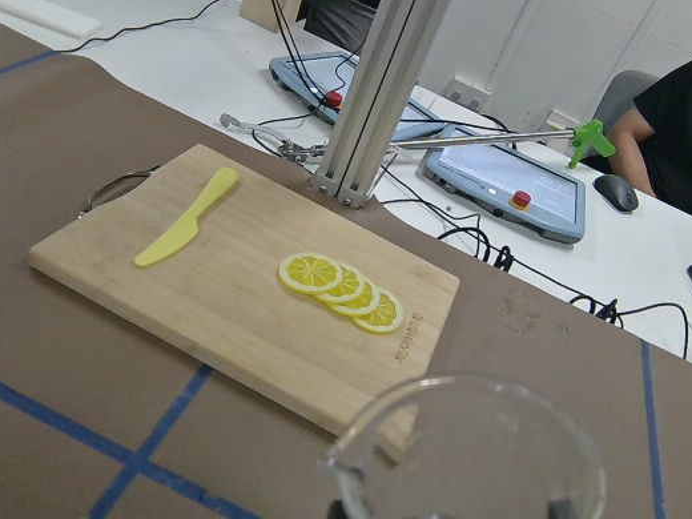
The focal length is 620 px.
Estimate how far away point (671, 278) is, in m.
1.089
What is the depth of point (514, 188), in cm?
108.3
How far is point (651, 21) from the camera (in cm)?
231.7
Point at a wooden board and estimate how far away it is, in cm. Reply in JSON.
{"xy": [213, 300], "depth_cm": 51.4}
